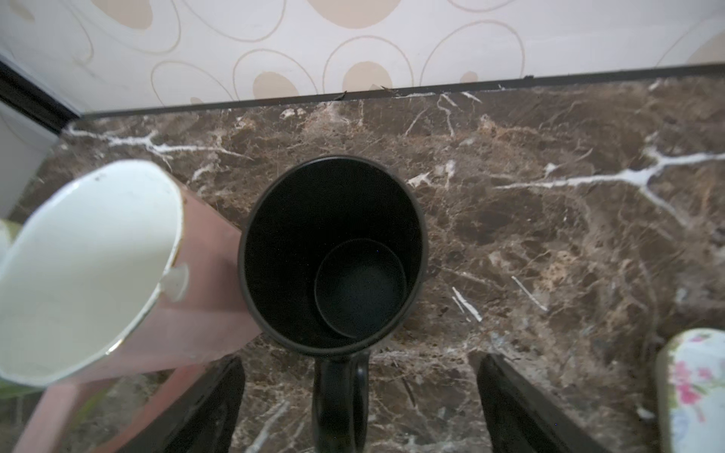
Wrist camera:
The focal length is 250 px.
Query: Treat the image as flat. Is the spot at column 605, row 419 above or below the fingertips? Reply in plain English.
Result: The spot at column 605, row 419 appears below the fingertips in the image.
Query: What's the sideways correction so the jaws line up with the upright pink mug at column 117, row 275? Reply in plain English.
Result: My estimate is 12.8 centimeters left.
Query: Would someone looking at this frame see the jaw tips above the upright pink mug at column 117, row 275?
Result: No.
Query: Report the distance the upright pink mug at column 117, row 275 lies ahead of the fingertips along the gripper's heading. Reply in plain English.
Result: Still 5.1 centimeters.
